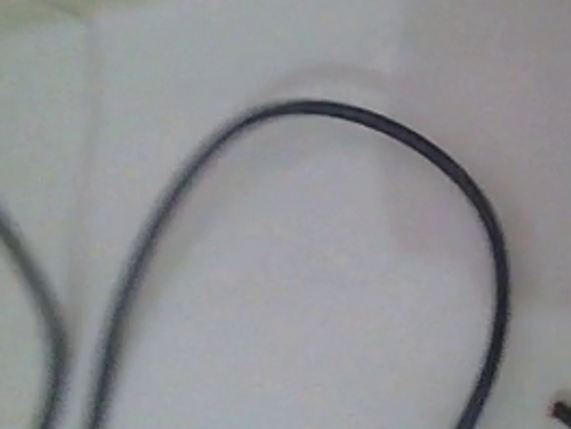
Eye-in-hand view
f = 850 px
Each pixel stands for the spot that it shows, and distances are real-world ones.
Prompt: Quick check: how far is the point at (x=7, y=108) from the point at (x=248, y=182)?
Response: Roughly 67 mm in a straight line.

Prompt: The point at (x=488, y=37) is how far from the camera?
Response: Approximately 168 mm.

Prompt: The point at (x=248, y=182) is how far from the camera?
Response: It's roughly 186 mm from the lens.

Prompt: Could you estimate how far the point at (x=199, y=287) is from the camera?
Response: Depth: 188 mm.

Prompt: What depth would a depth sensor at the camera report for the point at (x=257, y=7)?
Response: About 191 mm.

